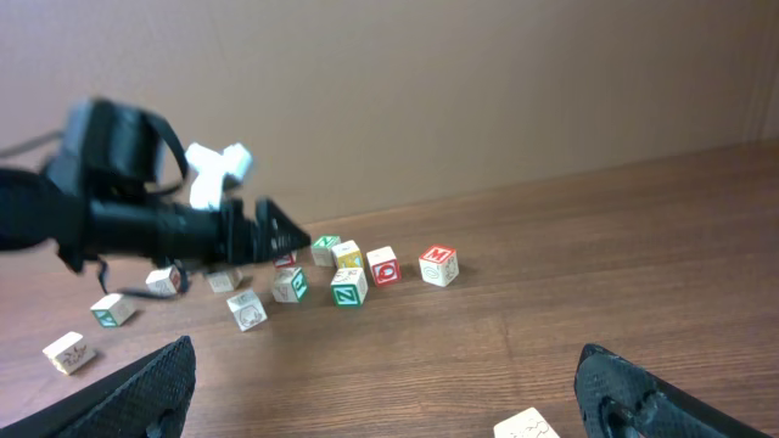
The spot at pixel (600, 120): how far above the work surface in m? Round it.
It's 0.08 metres up.
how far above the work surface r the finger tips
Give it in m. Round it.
The tips are 0.19 metres up.
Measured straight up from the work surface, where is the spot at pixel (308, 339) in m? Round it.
Its height is 0.00 metres.
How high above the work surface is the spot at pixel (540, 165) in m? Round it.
It's 0.02 metres up.
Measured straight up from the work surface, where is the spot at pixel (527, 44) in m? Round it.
Its height is 0.20 metres.
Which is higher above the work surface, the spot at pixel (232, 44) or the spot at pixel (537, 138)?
It's the spot at pixel (232, 44).
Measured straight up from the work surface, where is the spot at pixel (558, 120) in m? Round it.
Its height is 0.09 metres.
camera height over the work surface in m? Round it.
The camera is at 0.26 metres.
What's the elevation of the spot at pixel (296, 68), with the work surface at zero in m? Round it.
Its height is 0.24 metres.
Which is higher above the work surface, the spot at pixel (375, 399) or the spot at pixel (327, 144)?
The spot at pixel (327, 144) is higher.
